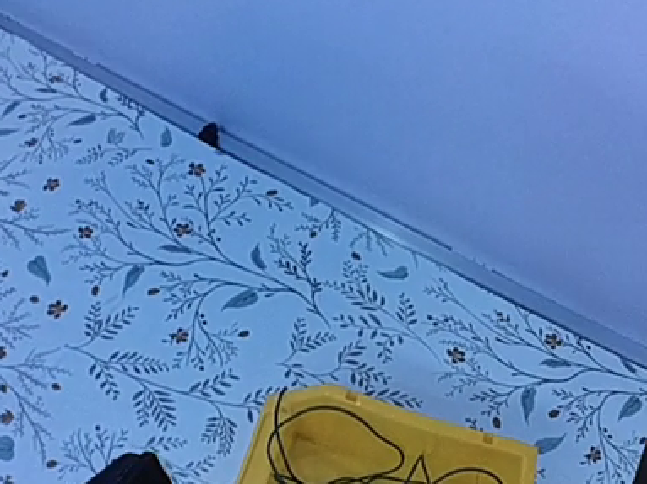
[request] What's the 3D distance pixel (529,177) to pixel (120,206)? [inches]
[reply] Looks like 14.3 inches.
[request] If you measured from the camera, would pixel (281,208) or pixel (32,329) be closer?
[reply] I'd say pixel (32,329).
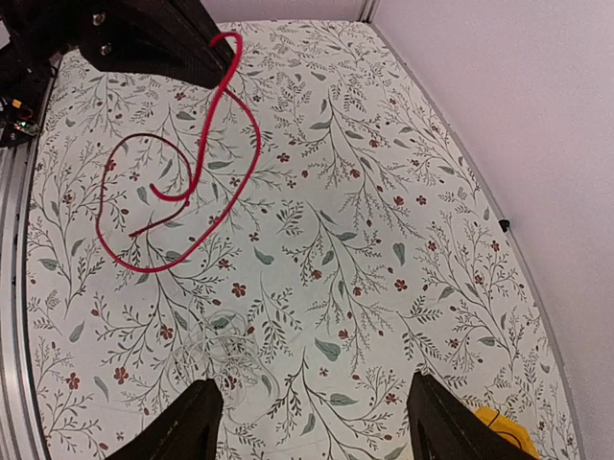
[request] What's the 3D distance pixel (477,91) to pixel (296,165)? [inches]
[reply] Looks like 14.2 inches.
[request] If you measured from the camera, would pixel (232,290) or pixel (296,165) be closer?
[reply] I'd say pixel (232,290).
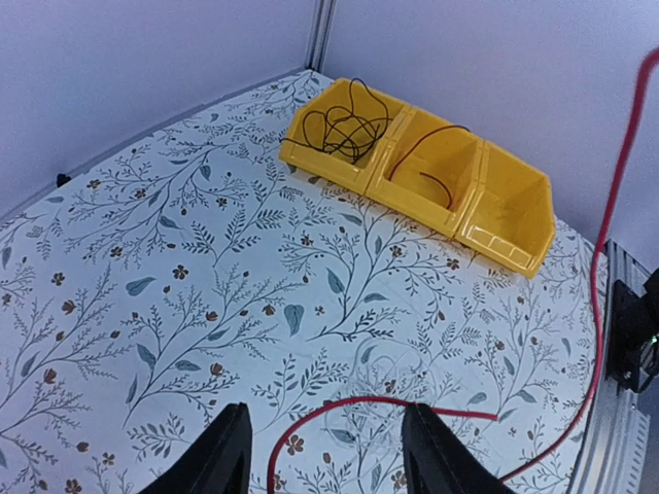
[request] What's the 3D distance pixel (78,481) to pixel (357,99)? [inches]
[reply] Looks like 22.5 inches.
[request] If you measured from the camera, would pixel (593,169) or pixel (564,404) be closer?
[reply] I'd say pixel (564,404).
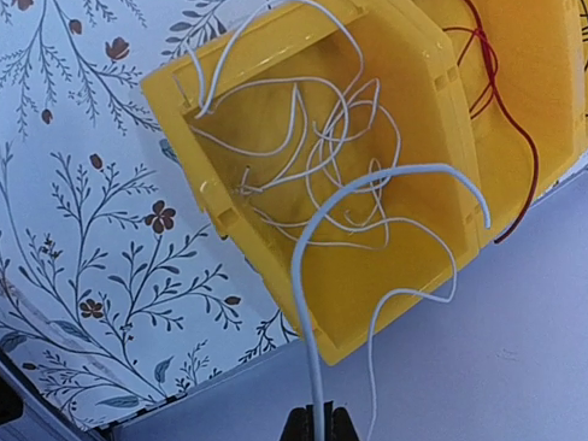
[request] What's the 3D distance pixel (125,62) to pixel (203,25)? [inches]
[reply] Looks like 1.7 inches.
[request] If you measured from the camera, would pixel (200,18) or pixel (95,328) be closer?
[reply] I'd say pixel (200,18).
